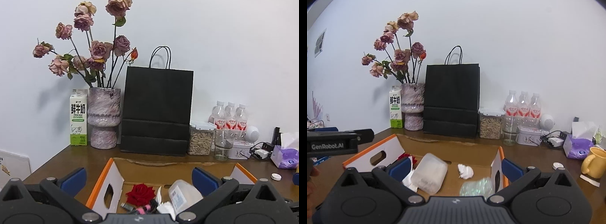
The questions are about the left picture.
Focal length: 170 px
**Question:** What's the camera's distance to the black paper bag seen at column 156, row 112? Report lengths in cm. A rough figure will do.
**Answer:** 61

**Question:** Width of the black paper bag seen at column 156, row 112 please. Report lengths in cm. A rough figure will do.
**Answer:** 25

